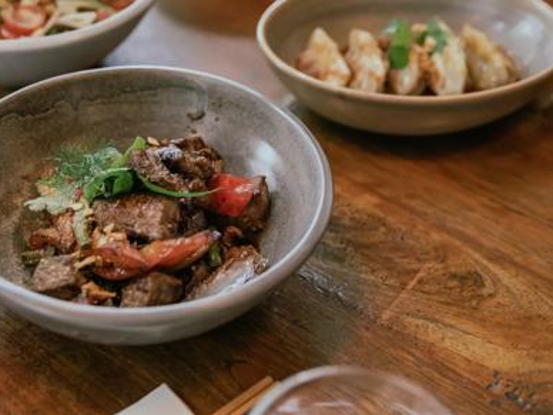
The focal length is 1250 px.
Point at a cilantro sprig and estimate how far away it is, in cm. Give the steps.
Pixel: (96, 177)
Opposite edges: (40, 181), (211, 191)
Apparent size = sqrt((211 - 40)^2 + (191 - 181)^2) = 171 px
Actual size ≈ 9.5 cm
Depth = focal length * actual size / apparent size = 1250 * 9.5 / 171 = 69.4 cm
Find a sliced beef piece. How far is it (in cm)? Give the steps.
Pixel: (140, 216)
Opposite edges: (94, 210), (178, 220)
Apparent size = sqrt((178 - 94)^2 + (220 - 210)^2) = 85 px
Actual size ≈ 4.5 cm
Depth = focal length * actual size / apparent size = 1250 * 4.5 / 85 = 66.2 cm
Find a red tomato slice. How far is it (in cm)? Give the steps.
Pixel: (151, 255)
Opposite edges: (93, 268), (218, 238)
Apparent size = sqrt((218 - 93)^2 + (268 - 238)^2) = 129 px
Actual size ≈ 6.7 cm
Depth = focal length * actual size / apparent size = 1250 * 6.7 / 129 = 64.9 cm
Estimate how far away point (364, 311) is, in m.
0.671
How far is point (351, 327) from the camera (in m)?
0.662
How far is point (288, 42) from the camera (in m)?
0.866
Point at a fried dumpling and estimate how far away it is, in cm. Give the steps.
Pixel: (448, 66)
Opposite edges: (446, 94), (449, 29)
Apparent size = sqrt((449 - 446)^2 + (94 - 29)^2) = 65 px
Actual size ≈ 4.2 cm
Depth = focal length * actual size / apparent size = 1250 * 4.2 / 65 = 80.8 cm
